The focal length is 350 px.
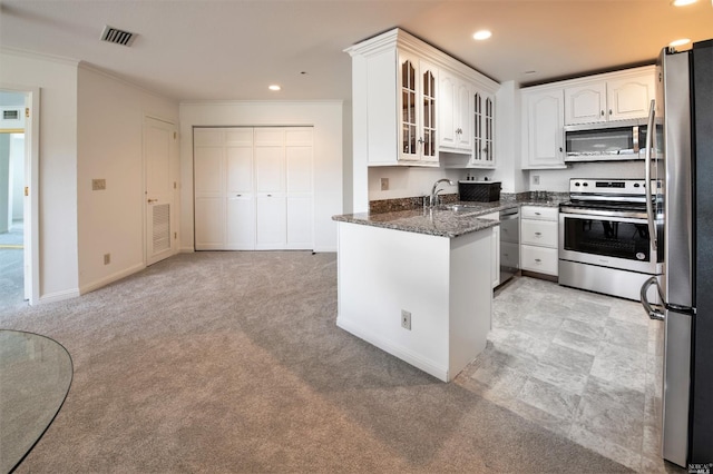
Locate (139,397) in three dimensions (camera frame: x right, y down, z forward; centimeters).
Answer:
(-118, 87, 190)

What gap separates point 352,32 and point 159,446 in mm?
2996

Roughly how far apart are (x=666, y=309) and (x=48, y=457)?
2607 mm

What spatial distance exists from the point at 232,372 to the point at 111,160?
3.35 meters

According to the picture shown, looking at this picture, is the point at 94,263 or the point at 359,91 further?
the point at 94,263

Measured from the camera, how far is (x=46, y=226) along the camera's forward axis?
3.47m

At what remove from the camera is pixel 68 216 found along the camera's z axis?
141 inches

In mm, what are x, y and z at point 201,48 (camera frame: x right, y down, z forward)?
(-1436, -1745, 3236)

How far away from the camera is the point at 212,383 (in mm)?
2047

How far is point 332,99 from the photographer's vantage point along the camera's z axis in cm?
545

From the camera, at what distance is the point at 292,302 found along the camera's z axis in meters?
3.44

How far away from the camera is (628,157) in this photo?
362cm

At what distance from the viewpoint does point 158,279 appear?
4.19 meters

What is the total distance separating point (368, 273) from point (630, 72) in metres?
3.64

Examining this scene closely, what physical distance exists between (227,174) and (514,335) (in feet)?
15.9

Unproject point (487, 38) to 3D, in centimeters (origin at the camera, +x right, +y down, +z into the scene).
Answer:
(112, -170, 300)

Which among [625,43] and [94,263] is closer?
[625,43]

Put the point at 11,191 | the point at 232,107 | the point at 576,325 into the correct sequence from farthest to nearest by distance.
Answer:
the point at 11,191 > the point at 232,107 > the point at 576,325

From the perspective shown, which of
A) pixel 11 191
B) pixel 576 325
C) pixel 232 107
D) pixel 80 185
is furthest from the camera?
pixel 11 191

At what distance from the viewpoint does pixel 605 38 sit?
10.0 feet

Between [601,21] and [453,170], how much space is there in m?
1.99

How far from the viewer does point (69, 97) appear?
353 centimetres

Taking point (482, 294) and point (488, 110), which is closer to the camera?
point (482, 294)
